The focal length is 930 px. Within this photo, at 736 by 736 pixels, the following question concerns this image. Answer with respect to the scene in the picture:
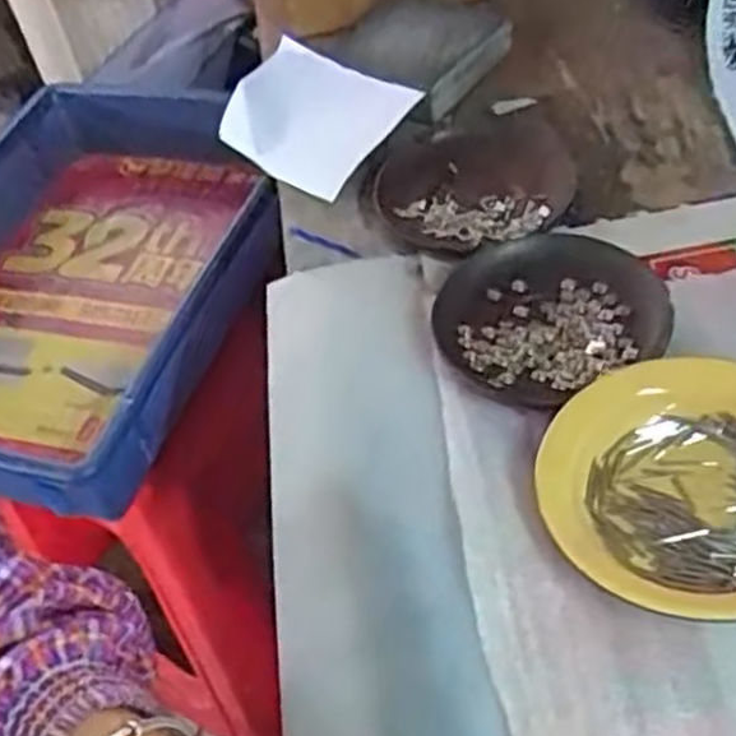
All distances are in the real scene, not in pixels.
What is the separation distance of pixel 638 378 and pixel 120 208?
22.70 inches

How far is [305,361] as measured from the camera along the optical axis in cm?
49.4

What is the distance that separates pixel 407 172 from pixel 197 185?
0.36 meters

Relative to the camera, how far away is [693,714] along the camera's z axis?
335 mm

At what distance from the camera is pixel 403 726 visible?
1.136 feet

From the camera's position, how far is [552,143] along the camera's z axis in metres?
0.59

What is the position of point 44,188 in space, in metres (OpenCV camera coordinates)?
(-0.301, -0.163, 0.915)

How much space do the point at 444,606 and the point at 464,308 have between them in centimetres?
17.5

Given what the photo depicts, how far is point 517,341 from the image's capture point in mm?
474

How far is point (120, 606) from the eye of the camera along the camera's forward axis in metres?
0.35

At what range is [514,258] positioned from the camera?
1.685ft

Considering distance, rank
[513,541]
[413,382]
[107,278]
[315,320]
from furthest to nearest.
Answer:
[107,278] > [315,320] > [413,382] > [513,541]

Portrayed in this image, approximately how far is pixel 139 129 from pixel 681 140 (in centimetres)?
54.3

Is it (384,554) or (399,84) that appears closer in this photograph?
(384,554)

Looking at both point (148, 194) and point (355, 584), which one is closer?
point (355, 584)

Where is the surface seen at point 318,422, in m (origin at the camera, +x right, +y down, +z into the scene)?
(-0.025, 0.029, 0.470)

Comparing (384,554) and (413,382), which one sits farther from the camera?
(413,382)

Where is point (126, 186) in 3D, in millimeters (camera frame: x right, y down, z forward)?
(-221, -163, 901)

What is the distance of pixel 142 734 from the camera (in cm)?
29.0

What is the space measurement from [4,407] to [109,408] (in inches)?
3.16

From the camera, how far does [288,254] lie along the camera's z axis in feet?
1.86

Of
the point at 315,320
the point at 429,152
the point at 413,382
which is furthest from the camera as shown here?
the point at 429,152

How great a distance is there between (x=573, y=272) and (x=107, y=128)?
1.934 ft
